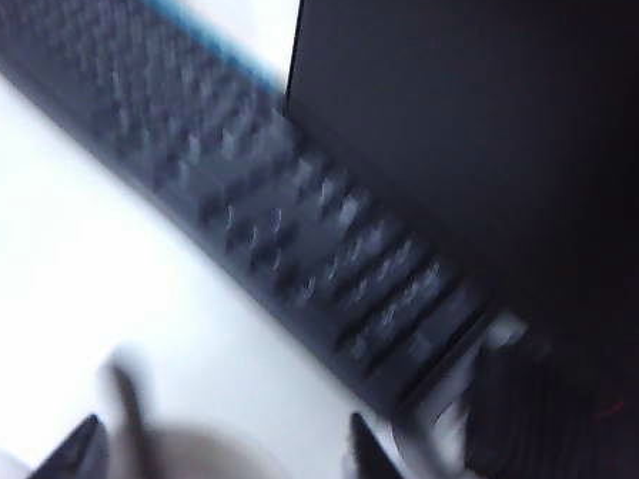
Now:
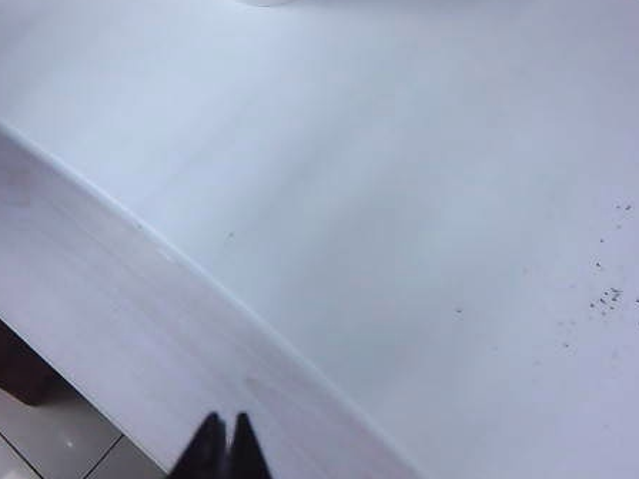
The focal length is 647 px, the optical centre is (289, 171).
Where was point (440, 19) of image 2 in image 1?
out of view
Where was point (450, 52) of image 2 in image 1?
out of view
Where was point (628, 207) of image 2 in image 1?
out of view
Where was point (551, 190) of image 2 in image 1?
out of view
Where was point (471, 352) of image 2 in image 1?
out of view
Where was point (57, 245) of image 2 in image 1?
out of view
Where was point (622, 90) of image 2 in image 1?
out of view
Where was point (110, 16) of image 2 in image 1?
out of view
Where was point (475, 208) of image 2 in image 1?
out of view
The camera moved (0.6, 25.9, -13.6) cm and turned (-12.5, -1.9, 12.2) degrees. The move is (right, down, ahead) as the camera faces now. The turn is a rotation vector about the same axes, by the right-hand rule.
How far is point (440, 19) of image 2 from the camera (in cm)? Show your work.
In image 1: out of view, so can't triangulate
Estimated depth ≈ 39.0 cm
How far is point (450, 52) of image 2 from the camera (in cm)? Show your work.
In image 1: out of view, so can't triangulate
Estimated depth ≈ 37.6 cm
